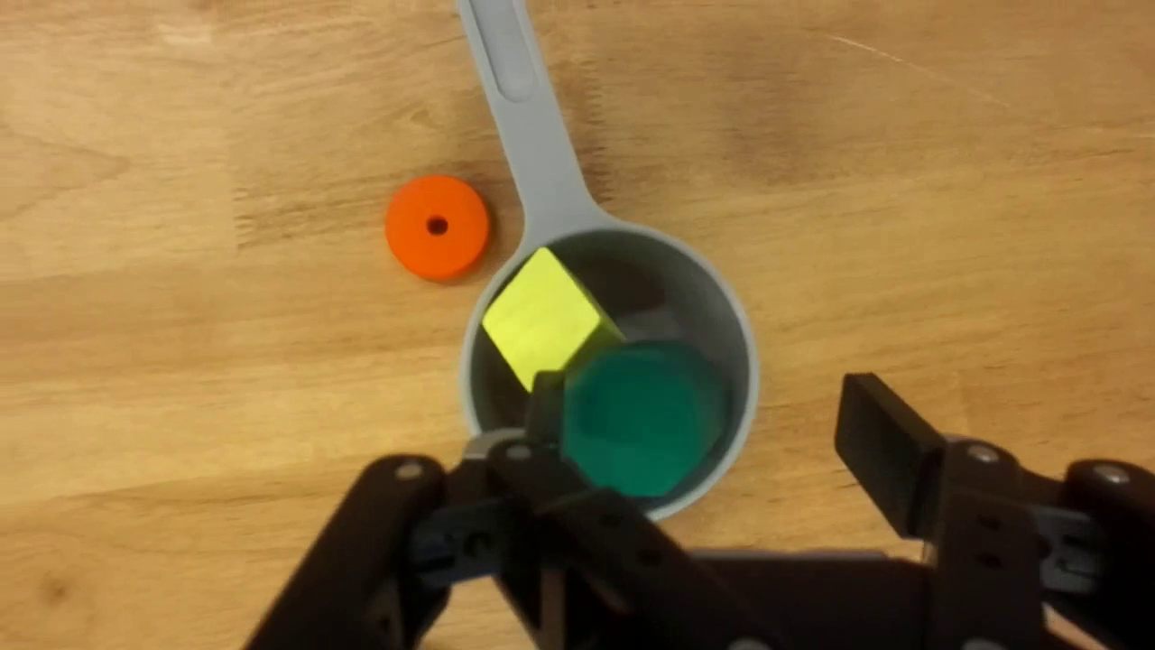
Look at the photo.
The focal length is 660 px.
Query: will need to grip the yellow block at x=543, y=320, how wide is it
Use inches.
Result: Around 1.2 inches across.
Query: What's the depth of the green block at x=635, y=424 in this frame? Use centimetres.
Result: About 17.9 centimetres.
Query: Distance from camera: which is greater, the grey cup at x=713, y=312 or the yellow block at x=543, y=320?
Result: The grey cup is more distant.
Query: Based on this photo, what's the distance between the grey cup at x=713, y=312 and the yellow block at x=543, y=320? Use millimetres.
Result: Close to 61 millimetres.
